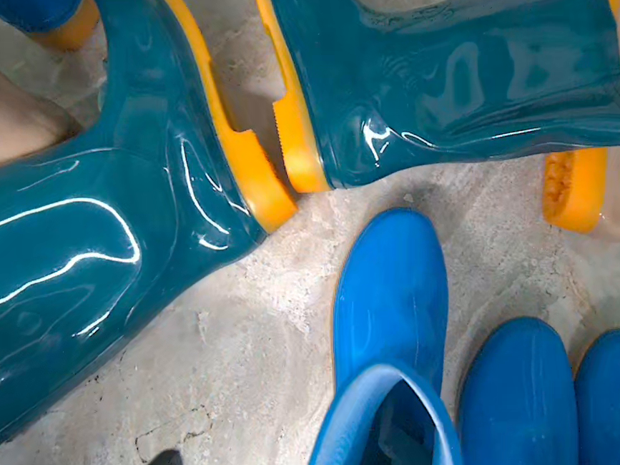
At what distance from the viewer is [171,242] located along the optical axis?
381 millimetres

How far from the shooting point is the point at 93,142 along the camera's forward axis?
0.366m

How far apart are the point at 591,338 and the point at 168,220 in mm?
364

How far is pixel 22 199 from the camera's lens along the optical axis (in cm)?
36.3

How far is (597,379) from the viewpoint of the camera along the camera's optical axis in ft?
1.176

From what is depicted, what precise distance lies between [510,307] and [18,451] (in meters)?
0.398

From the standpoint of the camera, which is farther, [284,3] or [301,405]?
[301,405]

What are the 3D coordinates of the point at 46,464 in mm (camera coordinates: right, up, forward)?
(-189, -159, 406)

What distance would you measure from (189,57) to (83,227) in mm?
134

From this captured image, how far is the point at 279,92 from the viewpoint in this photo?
1.460ft

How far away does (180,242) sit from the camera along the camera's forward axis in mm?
382

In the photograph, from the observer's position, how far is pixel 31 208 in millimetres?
362

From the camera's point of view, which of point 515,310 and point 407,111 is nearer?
point 407,111

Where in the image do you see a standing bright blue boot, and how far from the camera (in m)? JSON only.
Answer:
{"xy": [392, 300], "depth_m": 0.357}

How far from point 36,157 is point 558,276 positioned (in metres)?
0.423

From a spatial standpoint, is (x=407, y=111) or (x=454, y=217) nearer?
(x=407, y=111)

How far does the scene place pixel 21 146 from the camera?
38.3 cm

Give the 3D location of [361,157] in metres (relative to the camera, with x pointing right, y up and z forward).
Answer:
(0.043, 0.056, 0.373)
